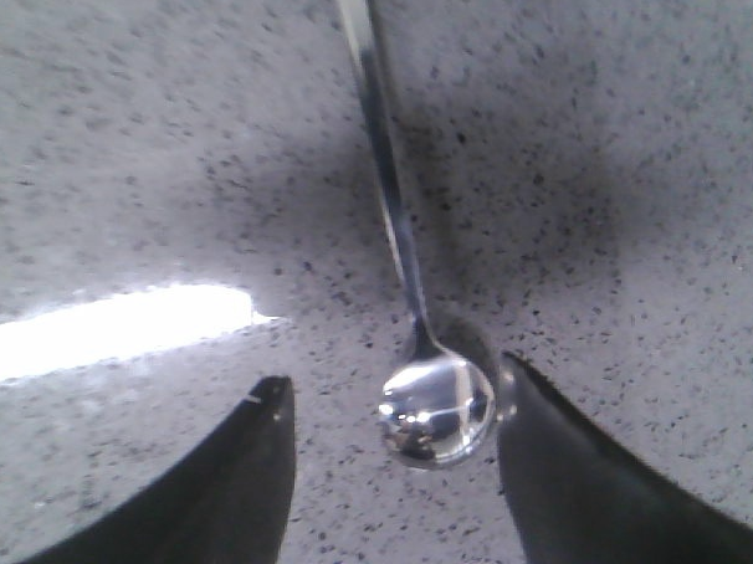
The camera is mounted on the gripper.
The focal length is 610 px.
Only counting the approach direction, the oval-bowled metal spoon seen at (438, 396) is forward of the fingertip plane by 7 cm.
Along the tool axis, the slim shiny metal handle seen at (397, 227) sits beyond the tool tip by 8 cm.
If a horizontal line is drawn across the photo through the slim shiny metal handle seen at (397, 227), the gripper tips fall below it.
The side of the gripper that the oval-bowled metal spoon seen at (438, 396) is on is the right.
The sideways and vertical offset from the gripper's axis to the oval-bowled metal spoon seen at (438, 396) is 1 cm to the right and 4 cm down.
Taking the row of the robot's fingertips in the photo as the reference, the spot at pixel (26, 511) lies below it.
